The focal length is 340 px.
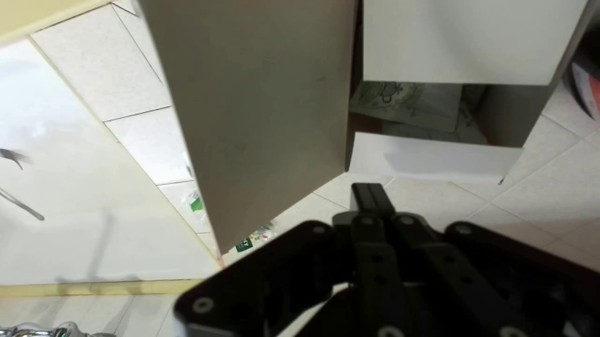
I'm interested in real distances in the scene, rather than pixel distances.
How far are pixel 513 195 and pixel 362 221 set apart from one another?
1.082 ft

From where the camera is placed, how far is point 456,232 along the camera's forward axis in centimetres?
11.8

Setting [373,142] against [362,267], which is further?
[373,142]

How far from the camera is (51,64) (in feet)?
1.194

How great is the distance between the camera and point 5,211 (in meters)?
0.934

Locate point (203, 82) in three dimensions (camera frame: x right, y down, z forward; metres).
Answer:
(-0.030, -0.026, 0.103)

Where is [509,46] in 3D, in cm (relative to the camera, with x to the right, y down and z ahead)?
(8.5, -5.1, 14.1)

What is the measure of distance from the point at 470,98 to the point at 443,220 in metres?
0.217

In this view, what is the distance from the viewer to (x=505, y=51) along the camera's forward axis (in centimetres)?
14.3

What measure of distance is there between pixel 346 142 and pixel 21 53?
14.85 inches

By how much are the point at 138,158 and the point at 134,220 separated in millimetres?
451

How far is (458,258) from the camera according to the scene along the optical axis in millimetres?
98

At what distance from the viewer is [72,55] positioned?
1.153 feet

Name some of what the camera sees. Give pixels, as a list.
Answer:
- panel (252, 103)

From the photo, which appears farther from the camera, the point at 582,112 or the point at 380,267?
the point at 582,112

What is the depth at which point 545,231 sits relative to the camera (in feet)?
1.344

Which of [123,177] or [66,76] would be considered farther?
[123,177]

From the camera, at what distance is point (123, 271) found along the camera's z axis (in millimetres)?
738
